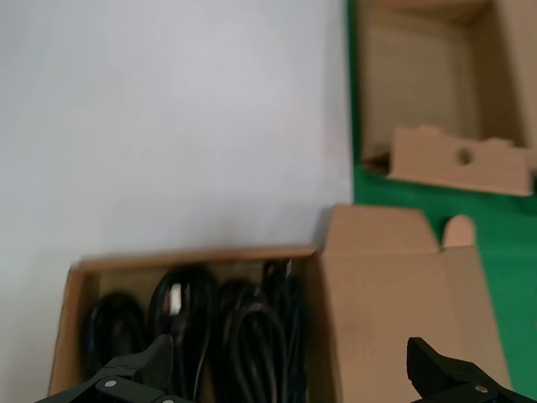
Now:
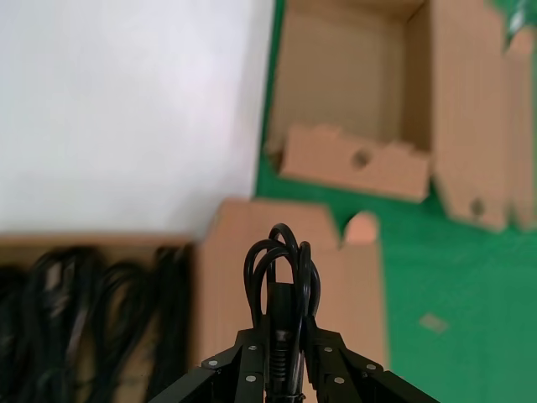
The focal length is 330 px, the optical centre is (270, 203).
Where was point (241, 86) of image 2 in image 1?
[326, 95]
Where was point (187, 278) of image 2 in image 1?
[304, 293]
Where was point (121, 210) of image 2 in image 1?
[226, 226]
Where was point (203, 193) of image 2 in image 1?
[304, 204]
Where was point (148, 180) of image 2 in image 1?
[249, 193]
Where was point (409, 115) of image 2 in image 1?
[488, 114]
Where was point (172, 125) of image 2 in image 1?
[266, 136]
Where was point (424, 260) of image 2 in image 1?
[525, 261]
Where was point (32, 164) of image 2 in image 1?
[134, 183]
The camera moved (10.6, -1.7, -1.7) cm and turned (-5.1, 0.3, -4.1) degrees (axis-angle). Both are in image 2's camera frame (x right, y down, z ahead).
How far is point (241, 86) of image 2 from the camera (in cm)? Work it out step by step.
Same point in image 1: (326, 95)
Lens distortion: small
With the camera's turn undone = (326, 95) rotated by (5.1, -0.3, 4.1) degrees = (335, 66)
Disparity in x = 335 - 241 = 94 px
Pixels from centre = 335 - 270 = 65 px
Depth = (focal length · move right - pixels from centre · move ahead) / disparity = (330 · 10.6 - 65 · (-1.7)) / 94 = (3498 - (-110.5)) / 94 = 3608.5 / 94 = 38.4 cm
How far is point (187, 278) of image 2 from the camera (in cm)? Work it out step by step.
Same point in image 1: (304, 293)
Lens distortion: small
With the camera's turn undone = (304, 293) rotated by (5.1, -0.3, 4.1) degrees = (296, 264)
Disparity in x = 296 - 187 = 109 px
Pixels from centre = 296 - 270 = 26 px
Depth = (focal length · move right - pixels from centre · move ahead) / disparity = (330 · 10.6 - 26 · (-1.7)) / 109 = (3498 - (-44.2)) / 109 = 3542.2 / 109 = 32.5 cm
